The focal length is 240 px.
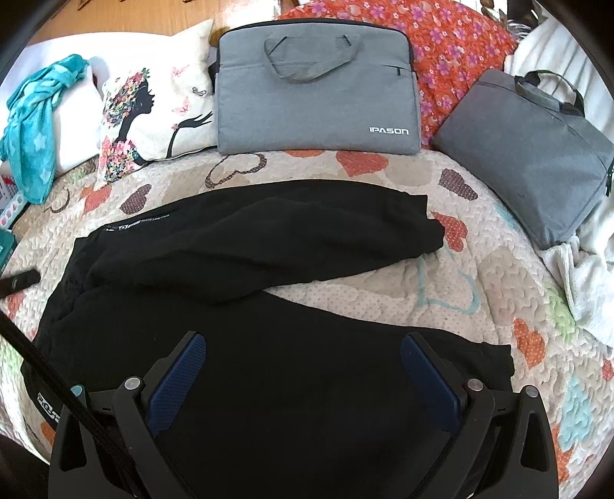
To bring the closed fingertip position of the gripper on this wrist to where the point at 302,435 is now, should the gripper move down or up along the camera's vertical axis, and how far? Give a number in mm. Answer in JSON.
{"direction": "down", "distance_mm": 74}

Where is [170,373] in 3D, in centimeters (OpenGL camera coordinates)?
(-5.1, -4.2, -7.4)

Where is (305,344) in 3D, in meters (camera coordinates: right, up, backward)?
(0.001, -0.059, -0.167)

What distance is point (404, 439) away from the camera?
11.3 cm

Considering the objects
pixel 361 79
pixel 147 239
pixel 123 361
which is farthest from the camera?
pixel 361 79

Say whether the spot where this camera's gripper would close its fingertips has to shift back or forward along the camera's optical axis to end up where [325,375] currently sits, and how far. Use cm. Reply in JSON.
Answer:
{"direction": "forward", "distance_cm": 2.2}

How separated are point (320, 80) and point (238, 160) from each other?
21.0 cm

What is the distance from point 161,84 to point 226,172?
0.28 meters

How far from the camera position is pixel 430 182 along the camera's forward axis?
30.9 centimetres

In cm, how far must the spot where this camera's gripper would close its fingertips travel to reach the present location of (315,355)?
4.4

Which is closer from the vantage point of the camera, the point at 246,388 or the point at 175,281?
the point at 246,388

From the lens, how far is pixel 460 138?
0.34 metres

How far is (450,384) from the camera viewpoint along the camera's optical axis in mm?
64

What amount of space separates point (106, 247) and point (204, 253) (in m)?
0.22

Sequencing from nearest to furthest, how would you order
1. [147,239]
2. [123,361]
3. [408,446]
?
[408,446], [123,361], [147,239]

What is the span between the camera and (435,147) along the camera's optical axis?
0.42 meters

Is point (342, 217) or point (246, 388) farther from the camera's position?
point (342, 217)

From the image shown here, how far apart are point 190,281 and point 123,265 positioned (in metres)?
0.09

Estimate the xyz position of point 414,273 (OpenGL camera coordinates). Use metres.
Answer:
(0.108, -0.009, -0.212)

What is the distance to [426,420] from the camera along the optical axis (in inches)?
4.72

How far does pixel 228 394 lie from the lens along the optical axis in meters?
0.14

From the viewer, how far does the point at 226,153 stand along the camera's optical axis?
0.40 metres

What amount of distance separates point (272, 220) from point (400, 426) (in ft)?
0.62

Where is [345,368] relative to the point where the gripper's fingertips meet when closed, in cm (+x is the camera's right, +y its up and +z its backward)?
(2.9, -3.7, -2.4)

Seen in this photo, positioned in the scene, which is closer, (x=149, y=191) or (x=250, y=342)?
(x=250, y=342)

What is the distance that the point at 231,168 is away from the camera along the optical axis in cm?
35.8

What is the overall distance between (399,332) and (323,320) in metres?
0.06
